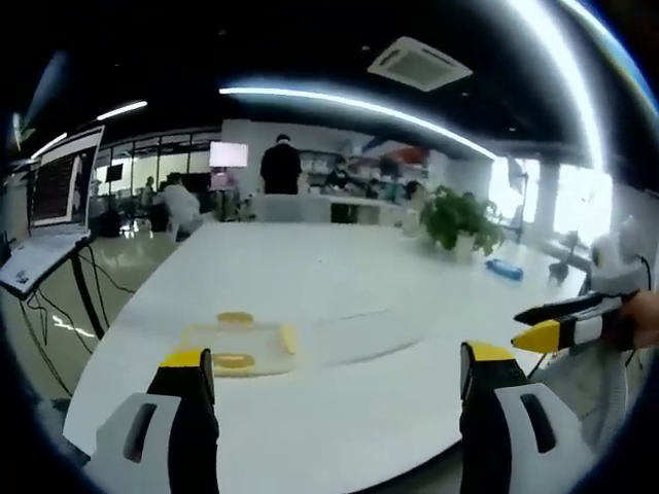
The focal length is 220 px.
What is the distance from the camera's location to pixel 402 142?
5.21 metres

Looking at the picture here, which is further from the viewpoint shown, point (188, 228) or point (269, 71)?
point (269, 71)

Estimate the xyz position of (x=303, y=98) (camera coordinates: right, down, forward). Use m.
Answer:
(-0.649, -2.975, 3.584)

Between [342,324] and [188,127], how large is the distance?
5506mm

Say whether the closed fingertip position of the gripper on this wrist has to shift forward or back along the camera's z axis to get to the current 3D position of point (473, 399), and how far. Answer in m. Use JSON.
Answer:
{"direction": "back", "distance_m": 0.068}

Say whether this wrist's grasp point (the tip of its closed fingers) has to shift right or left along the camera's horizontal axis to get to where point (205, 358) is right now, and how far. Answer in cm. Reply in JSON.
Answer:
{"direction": "left", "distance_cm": 6.0}

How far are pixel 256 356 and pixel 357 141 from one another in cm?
544.9

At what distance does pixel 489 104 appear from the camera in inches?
97.46

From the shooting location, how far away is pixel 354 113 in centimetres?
422.2

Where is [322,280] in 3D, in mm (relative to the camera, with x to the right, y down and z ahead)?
(-33, 83, 549)

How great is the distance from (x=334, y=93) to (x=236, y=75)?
1715 mm

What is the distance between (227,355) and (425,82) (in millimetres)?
3208

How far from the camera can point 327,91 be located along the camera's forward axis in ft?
10.07

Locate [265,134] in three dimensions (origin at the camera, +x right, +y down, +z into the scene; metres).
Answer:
(-1.567, -2.512, 4.201)

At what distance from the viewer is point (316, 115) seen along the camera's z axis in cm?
426.9

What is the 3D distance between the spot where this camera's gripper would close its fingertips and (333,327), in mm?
260

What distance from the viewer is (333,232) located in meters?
1.09

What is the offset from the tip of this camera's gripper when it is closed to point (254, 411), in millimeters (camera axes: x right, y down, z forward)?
(-91, 138, 63)

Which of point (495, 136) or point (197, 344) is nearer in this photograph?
point (197, 344)

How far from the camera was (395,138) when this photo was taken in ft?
16.64

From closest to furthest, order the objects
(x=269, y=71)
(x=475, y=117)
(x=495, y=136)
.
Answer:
(x=269, y=71)
(x=475, y=117)
(x=495, y=136)

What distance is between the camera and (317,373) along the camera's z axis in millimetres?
263

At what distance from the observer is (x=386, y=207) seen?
3291 mm

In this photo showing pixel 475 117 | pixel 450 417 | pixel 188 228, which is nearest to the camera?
pixel 450 417

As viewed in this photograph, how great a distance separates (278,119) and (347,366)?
513.4 cm

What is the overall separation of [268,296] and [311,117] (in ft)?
16.14

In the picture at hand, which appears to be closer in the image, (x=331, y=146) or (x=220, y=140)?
(x=220, y=140)
